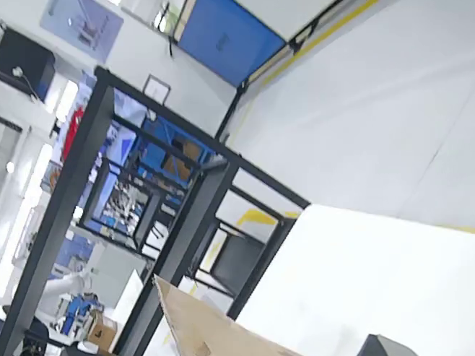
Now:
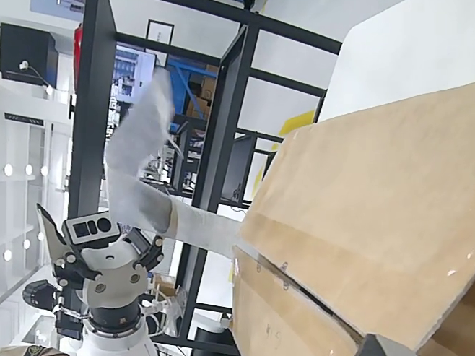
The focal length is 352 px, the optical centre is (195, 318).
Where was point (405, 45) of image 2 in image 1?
[356, 247]
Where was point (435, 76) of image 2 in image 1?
[371, 294]
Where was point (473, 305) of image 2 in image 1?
out of view
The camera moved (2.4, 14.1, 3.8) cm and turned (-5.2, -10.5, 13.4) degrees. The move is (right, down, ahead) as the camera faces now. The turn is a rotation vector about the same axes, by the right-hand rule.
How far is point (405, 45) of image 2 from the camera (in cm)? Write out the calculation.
In image 1: (356, 247)
Lens distortion: too large to triangulate
Depth by eye ≈ 43.2 cm
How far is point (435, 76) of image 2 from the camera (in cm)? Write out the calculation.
In image 1: (371, 294)
Lens distortion: too large to triangulate
Depth by eye ≈ 37.3 cm
